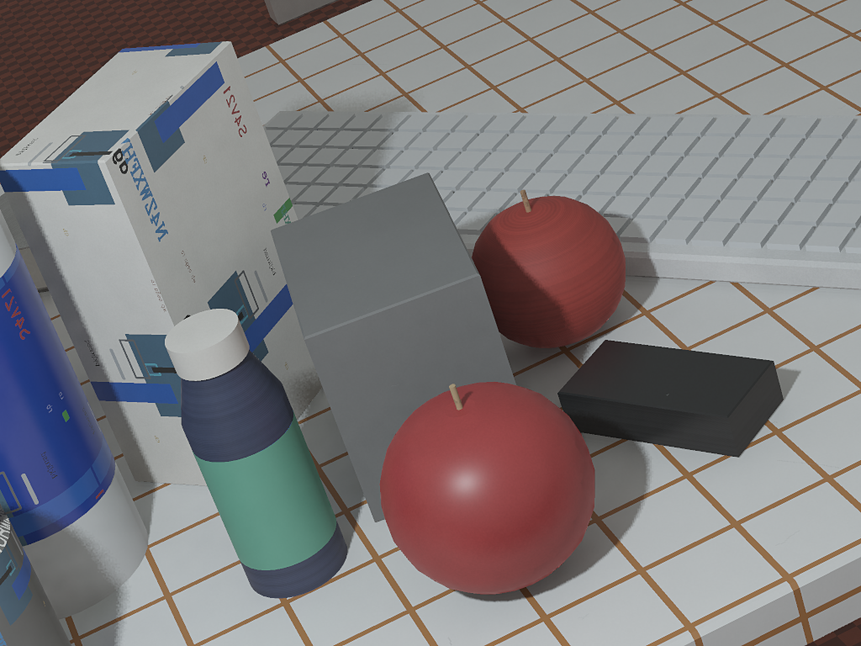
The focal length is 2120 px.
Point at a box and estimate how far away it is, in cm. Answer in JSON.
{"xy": [388, 314], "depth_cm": 83.9}
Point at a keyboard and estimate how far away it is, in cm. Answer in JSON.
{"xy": [620, 166], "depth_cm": 104.8}
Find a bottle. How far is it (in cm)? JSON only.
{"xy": [254, 458], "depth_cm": 82.3}
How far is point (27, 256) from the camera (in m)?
1.144
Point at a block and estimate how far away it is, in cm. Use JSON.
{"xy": [673, 397], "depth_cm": 85.9}
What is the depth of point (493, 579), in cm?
78.8
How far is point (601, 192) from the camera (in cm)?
103.2
